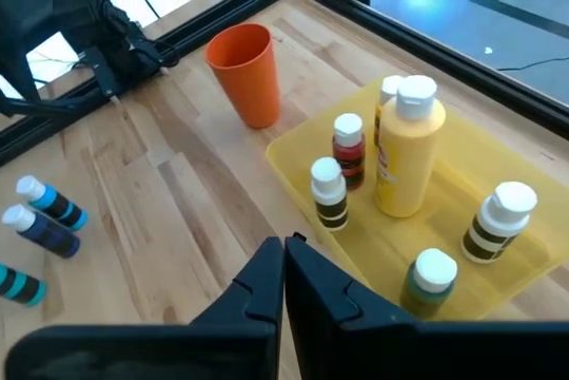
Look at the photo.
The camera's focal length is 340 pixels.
Query: which one's actually smaller, the white cap @ x=417, y=89 or the bottle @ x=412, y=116? Answer in JSON.
Result: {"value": "white cap"}
Query: Against the yellow tray @ x=379, y=242, is the white cap @ x=417, y=89 farther from or nearer to the camera? Reply farther or closer. Answer in JSON.
Result: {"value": "closer"}
Query: What vertical direction in the picture is the yellow tray @ x=379, y=242 from the white cap @ x=417, y=89, up or down? Answer in JSON.
Result: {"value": "down"}
